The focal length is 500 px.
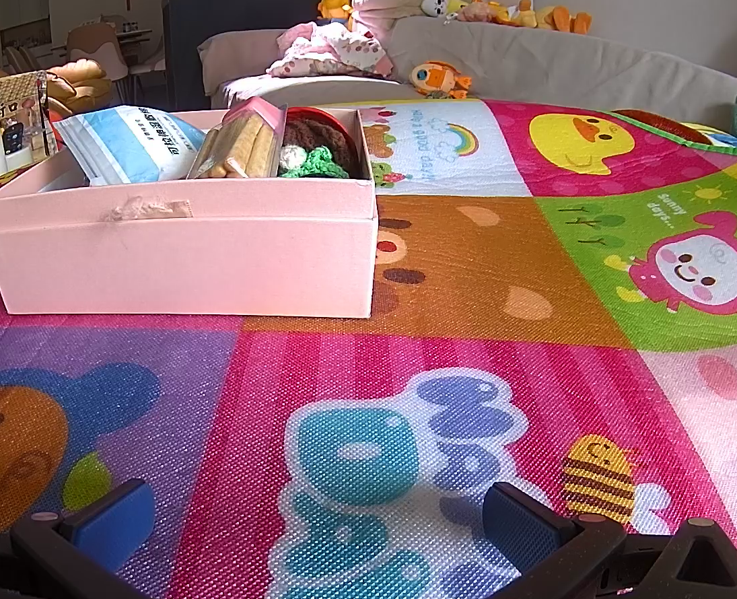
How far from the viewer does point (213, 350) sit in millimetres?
210

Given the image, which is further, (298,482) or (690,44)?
(690,44)

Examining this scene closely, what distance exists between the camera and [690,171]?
38.5cm

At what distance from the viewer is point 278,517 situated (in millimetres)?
141

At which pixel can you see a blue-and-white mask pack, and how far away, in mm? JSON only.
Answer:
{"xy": [135, 141], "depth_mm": 235}

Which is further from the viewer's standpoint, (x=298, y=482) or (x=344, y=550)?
(x=298, y=482)

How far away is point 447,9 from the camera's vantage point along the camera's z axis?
167.7 cm

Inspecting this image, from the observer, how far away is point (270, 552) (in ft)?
0.43

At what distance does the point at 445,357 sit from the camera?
21.7 cm

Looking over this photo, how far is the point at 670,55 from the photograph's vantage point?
855 millimetres

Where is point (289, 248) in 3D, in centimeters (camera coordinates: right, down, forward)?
(-3.4, -2.2, 21.6)

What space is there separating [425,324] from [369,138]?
0.879 feet

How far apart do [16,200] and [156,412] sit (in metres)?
0.13

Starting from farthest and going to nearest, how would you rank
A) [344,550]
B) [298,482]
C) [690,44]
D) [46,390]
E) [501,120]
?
[690,44], [501,120], [46,390], [298,482], [344,550]

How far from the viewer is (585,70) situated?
3.476 feet

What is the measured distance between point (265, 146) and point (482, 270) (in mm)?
142

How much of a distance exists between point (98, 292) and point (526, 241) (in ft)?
0.88

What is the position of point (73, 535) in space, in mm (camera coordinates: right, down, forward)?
(-54, 42, 72)
